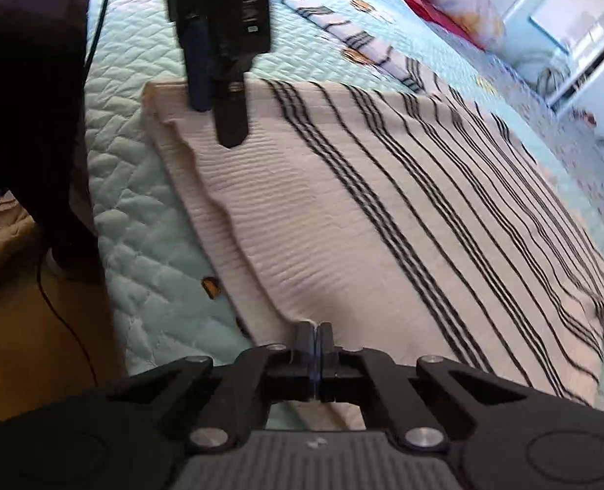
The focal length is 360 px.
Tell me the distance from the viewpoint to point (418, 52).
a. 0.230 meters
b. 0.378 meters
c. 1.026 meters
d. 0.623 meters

d

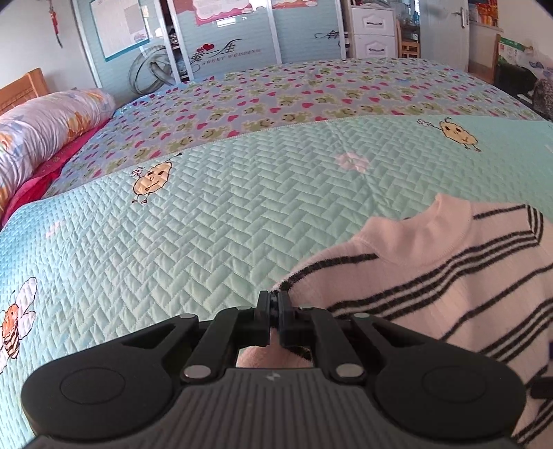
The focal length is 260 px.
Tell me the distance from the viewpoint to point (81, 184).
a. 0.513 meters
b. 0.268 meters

a

